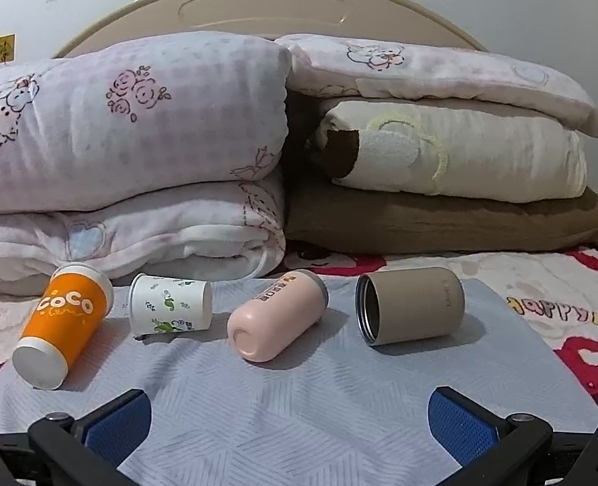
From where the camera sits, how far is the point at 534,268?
660 mm

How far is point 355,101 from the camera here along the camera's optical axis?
660 millimetres

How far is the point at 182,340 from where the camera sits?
1.444 ft

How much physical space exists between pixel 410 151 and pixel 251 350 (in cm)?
40.1

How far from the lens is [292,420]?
341 millimetres

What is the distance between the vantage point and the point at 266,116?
0.547m

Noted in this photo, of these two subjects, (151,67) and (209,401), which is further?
(151,67)

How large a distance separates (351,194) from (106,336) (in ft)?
1.402

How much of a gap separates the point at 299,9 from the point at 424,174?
1.912 feet

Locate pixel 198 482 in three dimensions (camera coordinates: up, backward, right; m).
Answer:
(-0.173, -0.277, -0.074)

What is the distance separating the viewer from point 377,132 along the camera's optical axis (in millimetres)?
632

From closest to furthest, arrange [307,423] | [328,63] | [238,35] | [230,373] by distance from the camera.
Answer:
1. [307,423]
2. [230,373]
3. [238,35]
4. [328,63]

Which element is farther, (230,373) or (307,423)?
(230,373)

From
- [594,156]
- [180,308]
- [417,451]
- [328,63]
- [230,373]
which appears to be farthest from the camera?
[594,156]

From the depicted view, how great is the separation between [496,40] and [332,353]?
1044 mm

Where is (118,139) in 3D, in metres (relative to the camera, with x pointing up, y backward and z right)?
(0.135, -0.504, -0.225)

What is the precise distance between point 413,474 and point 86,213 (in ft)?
1.791

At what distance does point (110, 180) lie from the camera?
0.534 m

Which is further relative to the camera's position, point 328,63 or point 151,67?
point 328,63

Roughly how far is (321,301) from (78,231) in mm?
360

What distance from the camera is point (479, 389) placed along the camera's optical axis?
372 mm

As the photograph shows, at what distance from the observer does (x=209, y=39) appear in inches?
21.52

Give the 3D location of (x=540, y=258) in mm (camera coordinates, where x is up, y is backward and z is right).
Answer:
(-16, -689, 430)
